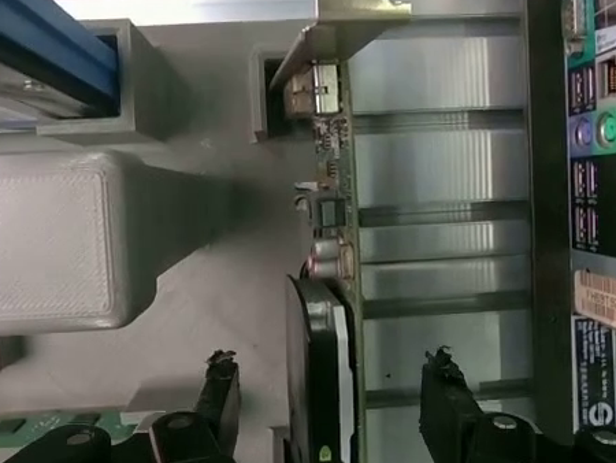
The distance between the lens and the surface at (550, 421) is 0.226 metres.
From the surface at (374, 319) to the surface at (256, 14) it is 0.139 metres.
The estimated depth of the surface at (195, 166) from the camera is 0.221 metres.
From the camera's viewpoint, the closer of the surface at (347, 359) and the surface at (173, 23) is the surface at (347, 359).
